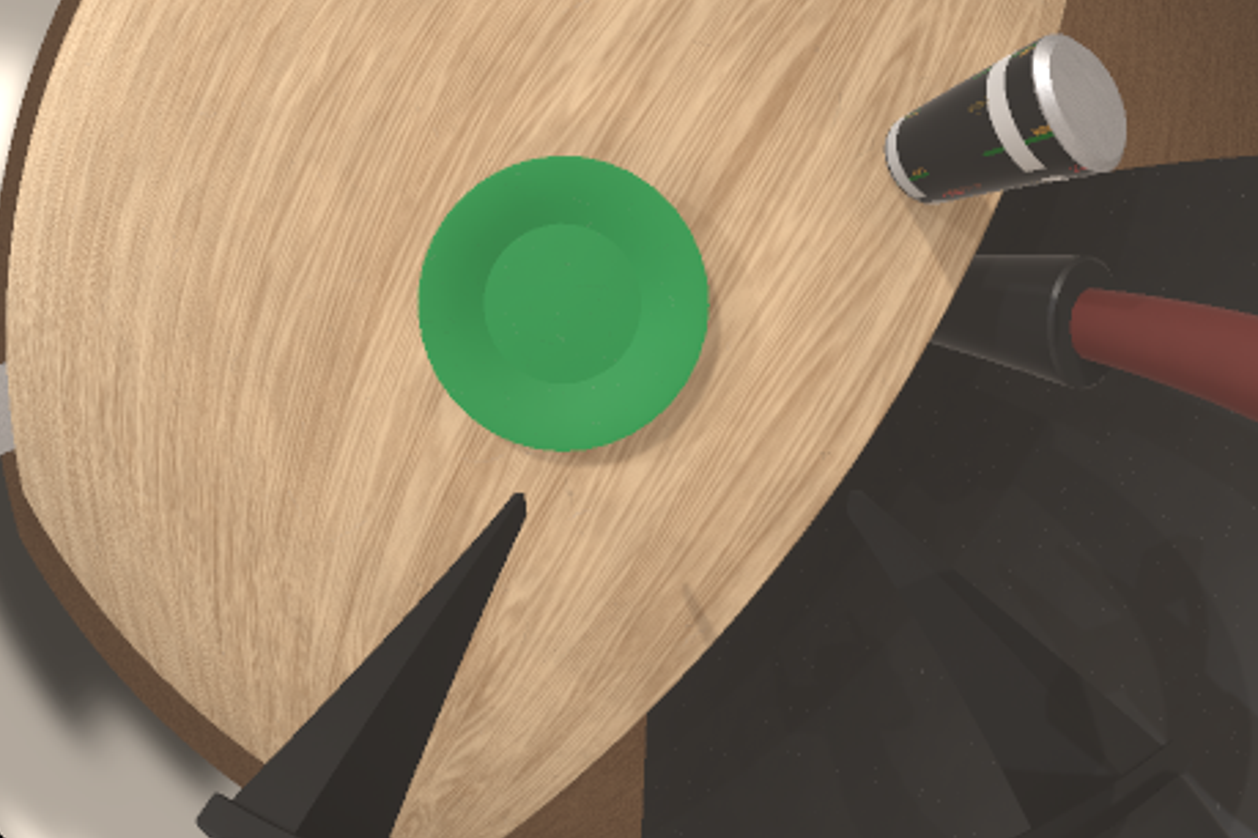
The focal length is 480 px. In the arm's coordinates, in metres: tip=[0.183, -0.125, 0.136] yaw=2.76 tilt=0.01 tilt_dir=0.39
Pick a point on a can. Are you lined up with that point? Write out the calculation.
Can: pixel (1012, 127)
Going straight down, the gripper lands at: (676, 396)
Gap right in the picture: about 0.119 m
Gap up in the picture: about 0.126 m
Picture right, in the arm's axes = (cos(yaw), sin(yaw)) = (cos(2.76), sin(2.76)) = (-0.928, 0.372)
Picture up, in the arm's axes = (-sin(yaw), cos(yaw)) = (-0.372, -0.928)
Move = gap right * picture right + gap up * picture up = 0.119 * (-0.928, 0.372) + 0.126 * (-0.372, -0.928) = (-0.157, -0.073) m
Goal = tip + move = (0.183, -0.125) + (-0.157, -0.073) = (0.026, -0.198) m
Length of the move = sqrt((-0.157)^2 + (-0.073)^2) = 0.173 m
Lined up (within 0.02 m)? 0.173 >= 0.02, so no
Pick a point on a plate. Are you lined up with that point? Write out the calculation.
Plate: pixel (563, 302)
Going straight down, the gripper lands at: (676, 396)
Gap right in the picture: about -0.058 m
Gap up in the picture: about 0.051 m
Picture right, in the arm's axes = (cos(yaw), sin(yaw)) = (cos(2.76), sin(2.76)) = (-0.928, 0.372)
Picture up, in the arm's axes = (-sin(yaw), cos(yaw)) = (-0.372, -0.928)
Move = gap right * picture right + gap up * picture up = -0.058 * (-0.928, 0.372) + 0.051 * (-0.372, -0.928) = (0.035, -0.069) m
Goal = tip + move = (0.183, -0.125) + (0.035, -0.069) = (0.218, -0.194) m
Length of the move = sqrt(0.035^2 + (-0.069)^2) = 0.077 m
Lined up (within 0.02 m)? 0.077 >= 0.02, so no
